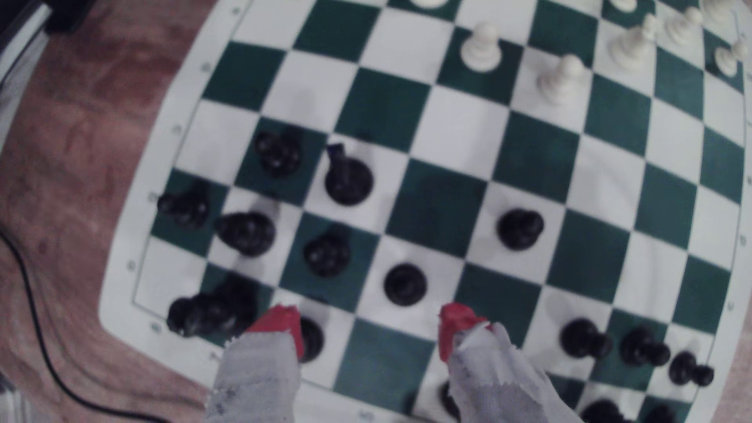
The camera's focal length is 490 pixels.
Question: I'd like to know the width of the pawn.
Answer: 0.6 inches

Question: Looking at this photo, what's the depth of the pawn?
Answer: 7.1 inches

